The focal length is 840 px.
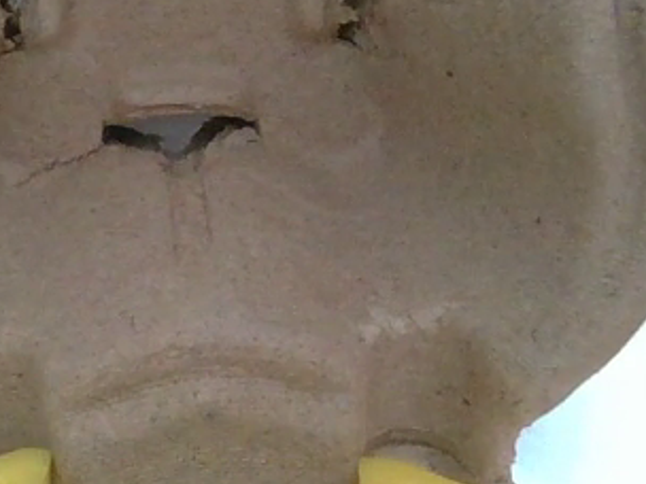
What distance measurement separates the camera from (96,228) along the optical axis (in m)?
0.10

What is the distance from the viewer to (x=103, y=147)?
0.348 ft

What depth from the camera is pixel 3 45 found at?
0.341ft

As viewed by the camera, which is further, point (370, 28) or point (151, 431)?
point (370, 28)

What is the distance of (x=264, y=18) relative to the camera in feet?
0.36

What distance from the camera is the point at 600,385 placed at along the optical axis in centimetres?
17.2

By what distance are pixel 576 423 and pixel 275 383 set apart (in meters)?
0.10

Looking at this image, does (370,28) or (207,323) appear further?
(370,28)

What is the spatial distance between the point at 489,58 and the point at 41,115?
5.5 cm

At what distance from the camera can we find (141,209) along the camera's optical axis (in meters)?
0.10

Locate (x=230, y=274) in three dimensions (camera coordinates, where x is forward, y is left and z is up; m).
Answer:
(0.094, 0.011, -0.004)

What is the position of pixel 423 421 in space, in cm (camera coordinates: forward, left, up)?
(9.8, -1.1, -2.0)

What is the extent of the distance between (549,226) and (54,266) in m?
0.06

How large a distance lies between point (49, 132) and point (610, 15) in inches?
2.61

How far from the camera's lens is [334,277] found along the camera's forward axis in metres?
0.10

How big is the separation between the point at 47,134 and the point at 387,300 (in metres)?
0.05

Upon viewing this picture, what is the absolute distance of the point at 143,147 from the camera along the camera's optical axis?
10.8 centimetres

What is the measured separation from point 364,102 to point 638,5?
3.7cm

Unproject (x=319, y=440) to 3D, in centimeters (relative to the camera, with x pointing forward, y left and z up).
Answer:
(9.0, 0.1, -2.1)

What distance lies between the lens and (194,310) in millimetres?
90
